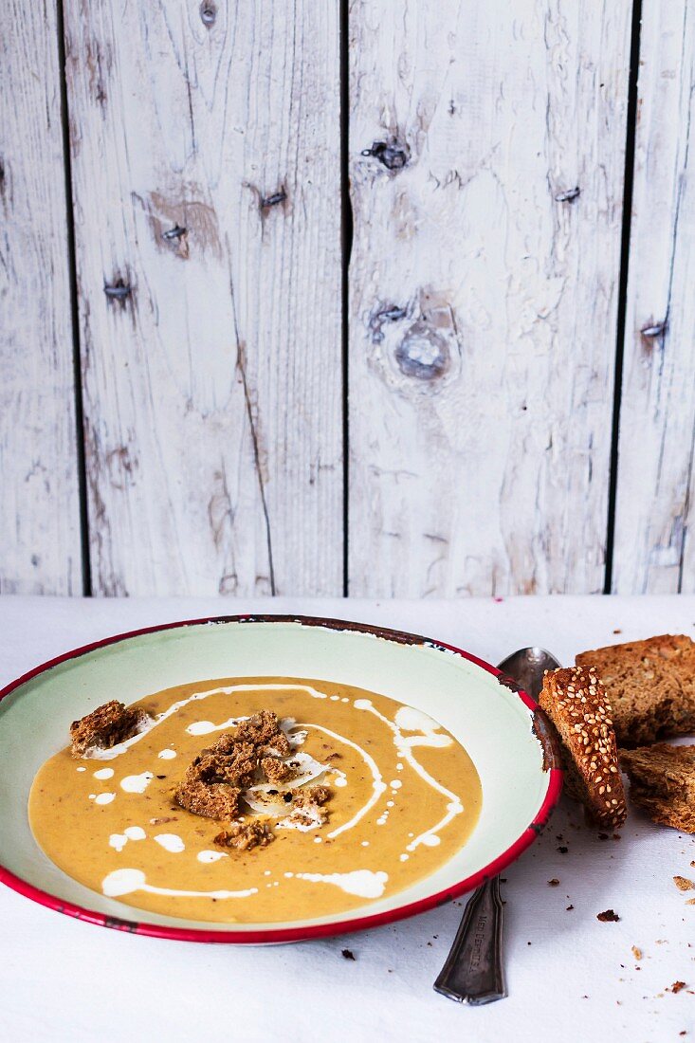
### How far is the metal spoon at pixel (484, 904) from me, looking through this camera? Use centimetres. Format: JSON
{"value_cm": 61.2}

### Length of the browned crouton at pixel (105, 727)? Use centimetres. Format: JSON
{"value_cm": 3.4}

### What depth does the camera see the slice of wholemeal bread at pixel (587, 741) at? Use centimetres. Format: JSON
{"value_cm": 65.4}

